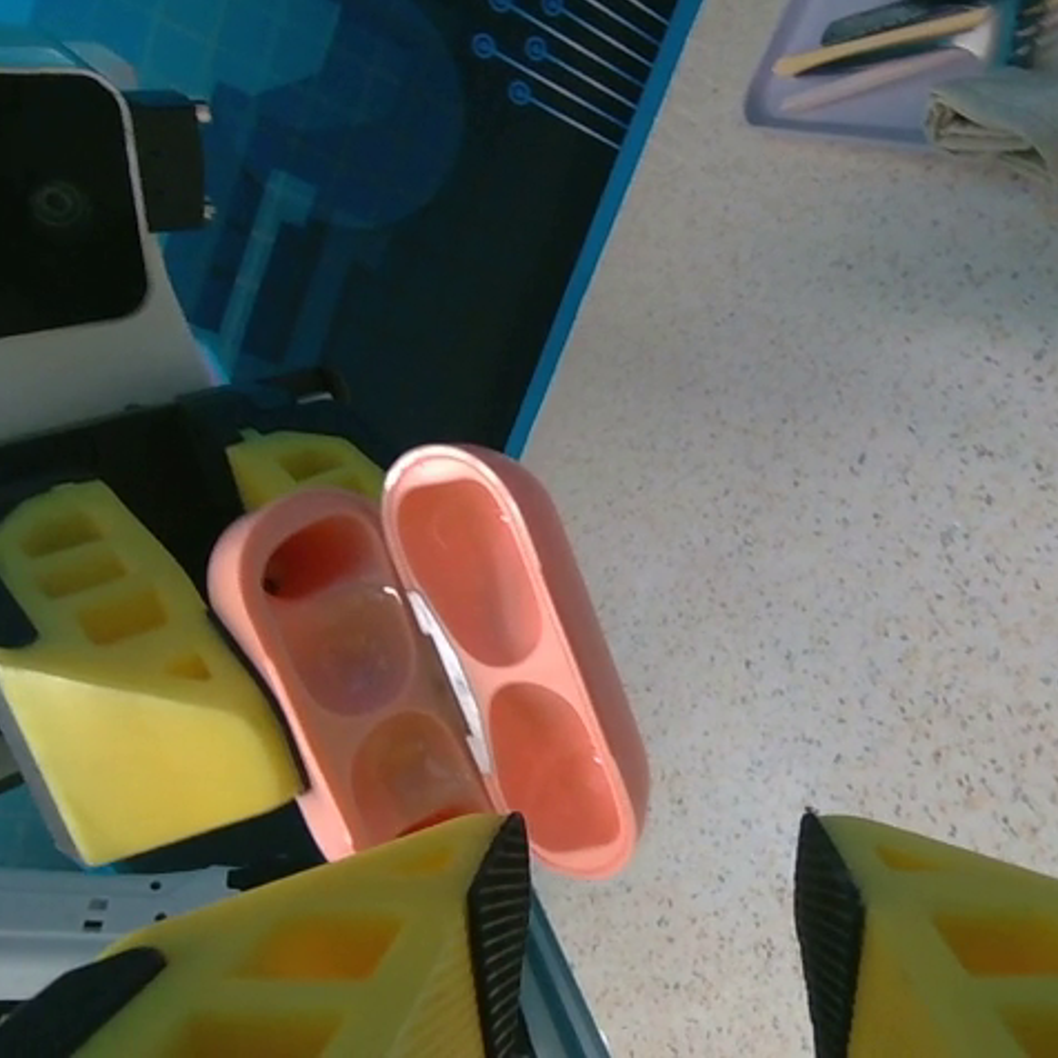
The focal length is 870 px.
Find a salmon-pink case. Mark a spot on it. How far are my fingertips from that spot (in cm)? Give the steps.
Where the fingertips would meet: pixel (660, 856), depth ≈ 9.3 cm
Salmon-pink case: pixel (418, 630), depth ≈ 11.9 cm
Forward = object depth - fingertip depth = 11.9 - 9.3 = 2.6 cm
Right of the fingertips ≈ -3.3 cm
Down from the fingertips ≈ -2.1 cm
Distance = √(forward² + right² + down²) = √(2.6² + (-3.3)² + (-2.1)²) = 4.7 cm
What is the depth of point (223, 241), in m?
0.659
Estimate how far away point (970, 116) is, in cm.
30.4
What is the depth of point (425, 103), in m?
0.686
